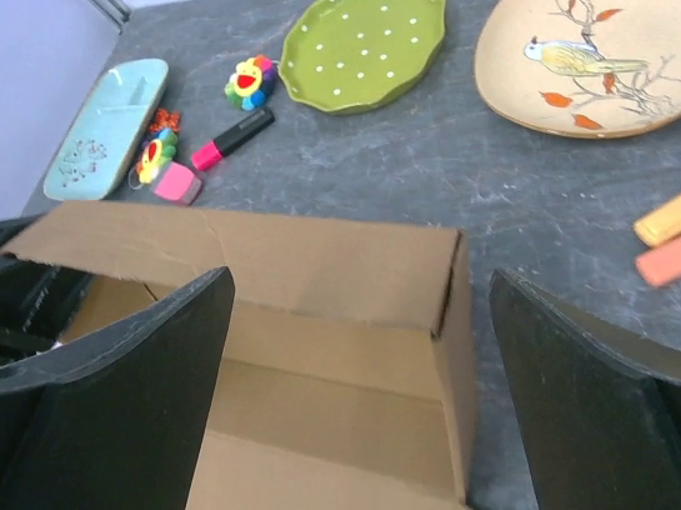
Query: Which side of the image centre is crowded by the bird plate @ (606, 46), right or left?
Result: right
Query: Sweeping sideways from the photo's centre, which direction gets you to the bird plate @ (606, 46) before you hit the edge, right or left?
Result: right
